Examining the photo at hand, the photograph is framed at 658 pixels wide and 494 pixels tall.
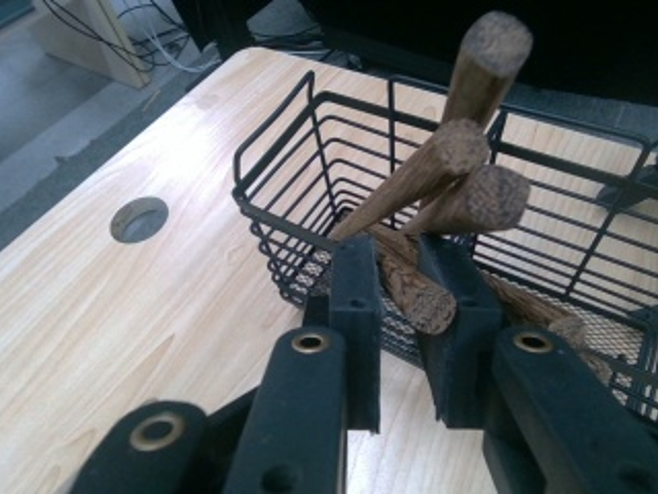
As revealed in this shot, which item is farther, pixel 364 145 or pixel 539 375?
pixel 364 145

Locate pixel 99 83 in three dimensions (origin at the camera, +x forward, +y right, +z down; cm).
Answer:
(167.3, -84.1, -60.1)

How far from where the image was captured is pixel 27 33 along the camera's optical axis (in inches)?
77.85

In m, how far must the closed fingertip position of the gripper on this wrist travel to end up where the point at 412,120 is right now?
0.130

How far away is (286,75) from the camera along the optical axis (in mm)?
478

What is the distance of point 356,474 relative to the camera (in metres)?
0.246

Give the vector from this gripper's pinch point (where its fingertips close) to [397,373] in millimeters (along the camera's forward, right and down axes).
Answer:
(163, 28, 71)

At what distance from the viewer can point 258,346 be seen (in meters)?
0.300

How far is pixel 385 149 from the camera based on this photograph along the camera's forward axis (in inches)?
15.43

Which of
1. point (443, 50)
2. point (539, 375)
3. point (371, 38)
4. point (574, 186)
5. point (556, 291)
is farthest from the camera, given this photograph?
point (371, 38)

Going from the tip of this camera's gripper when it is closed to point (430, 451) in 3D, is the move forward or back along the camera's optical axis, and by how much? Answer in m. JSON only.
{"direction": "forward", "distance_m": 0.134}

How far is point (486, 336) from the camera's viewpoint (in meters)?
0.074

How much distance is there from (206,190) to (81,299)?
130 mm

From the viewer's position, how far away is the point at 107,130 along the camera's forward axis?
1.490m

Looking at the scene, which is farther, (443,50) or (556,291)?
(443,50)

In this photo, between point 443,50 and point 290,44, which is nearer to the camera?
point 443,50

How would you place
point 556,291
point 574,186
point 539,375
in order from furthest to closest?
point 574,186, point 556,291, point 539,375

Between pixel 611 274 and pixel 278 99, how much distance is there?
13.26 inches

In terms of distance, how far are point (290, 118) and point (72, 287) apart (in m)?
0.238

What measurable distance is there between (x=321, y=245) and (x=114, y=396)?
0.659 ft

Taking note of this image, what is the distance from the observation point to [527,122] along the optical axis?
1.284 ft

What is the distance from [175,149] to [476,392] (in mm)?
410

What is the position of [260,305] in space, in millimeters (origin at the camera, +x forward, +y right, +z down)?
(318, -48, 41)

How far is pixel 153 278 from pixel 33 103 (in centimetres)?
169.1

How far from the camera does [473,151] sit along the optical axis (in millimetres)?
73

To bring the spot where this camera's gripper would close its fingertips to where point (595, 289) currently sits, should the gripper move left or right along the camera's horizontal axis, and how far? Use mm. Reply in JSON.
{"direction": "right", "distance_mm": 163}

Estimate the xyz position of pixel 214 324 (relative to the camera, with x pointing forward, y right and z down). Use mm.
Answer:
(315, -79, 54)
